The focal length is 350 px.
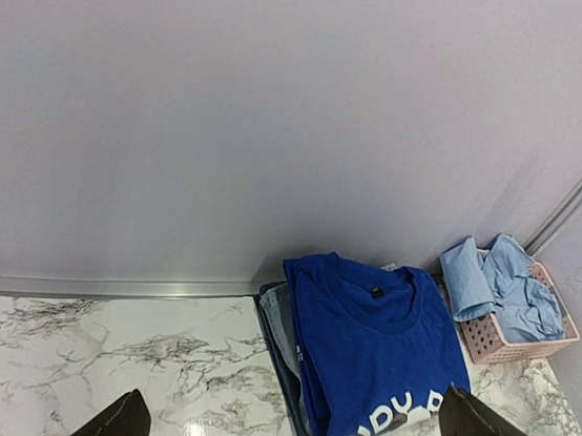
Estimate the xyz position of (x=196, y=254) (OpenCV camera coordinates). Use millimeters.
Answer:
(-117, 45, 428)

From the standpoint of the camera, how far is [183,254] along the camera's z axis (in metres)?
0.42

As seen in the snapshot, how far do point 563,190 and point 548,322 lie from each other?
27.6 centimetres

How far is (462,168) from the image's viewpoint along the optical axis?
44.6cm

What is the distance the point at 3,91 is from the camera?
219 millimetres

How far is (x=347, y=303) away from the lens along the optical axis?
396 millimetres

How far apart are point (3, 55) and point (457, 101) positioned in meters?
0.45

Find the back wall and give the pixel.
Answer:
(106, 183)

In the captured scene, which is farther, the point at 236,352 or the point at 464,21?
the point at 236,352

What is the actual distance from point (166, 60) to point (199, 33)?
3.4 centimetres

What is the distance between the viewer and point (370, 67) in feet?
1.01

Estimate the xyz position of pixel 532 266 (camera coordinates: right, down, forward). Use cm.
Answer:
(56.0, 10.7, 68.8)

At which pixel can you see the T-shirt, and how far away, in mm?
[374, 340], 379 mm

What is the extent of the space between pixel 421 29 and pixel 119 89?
0.28 metres

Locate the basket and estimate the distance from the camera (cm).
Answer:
(497, 340), 47.3 cm

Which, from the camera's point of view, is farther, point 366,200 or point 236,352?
point 366,200

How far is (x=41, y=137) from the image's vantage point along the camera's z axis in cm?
26.2

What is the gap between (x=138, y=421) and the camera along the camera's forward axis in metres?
0.08

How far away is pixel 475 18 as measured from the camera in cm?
28.6

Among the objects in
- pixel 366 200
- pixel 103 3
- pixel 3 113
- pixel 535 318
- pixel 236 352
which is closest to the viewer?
pixel 103 3
